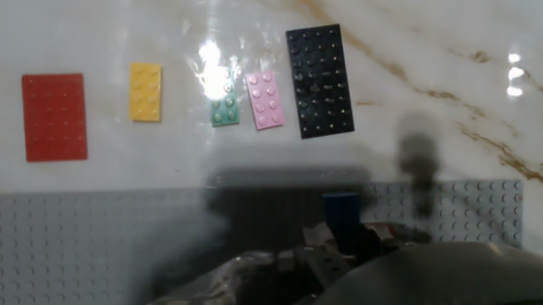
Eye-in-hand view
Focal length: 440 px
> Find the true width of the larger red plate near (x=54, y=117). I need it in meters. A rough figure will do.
About 0.03 m.
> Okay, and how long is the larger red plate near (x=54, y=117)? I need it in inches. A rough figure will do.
About 2 in, I think.
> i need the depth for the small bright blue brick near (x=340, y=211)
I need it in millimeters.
Its depth is about 196 mm.
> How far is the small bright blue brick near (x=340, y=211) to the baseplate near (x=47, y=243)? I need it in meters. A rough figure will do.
That's roughly 0.16 m.
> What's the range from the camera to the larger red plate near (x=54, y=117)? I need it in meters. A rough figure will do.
0.24 m, roughly.
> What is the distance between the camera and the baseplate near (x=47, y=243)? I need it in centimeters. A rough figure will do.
It's 24 cm away.
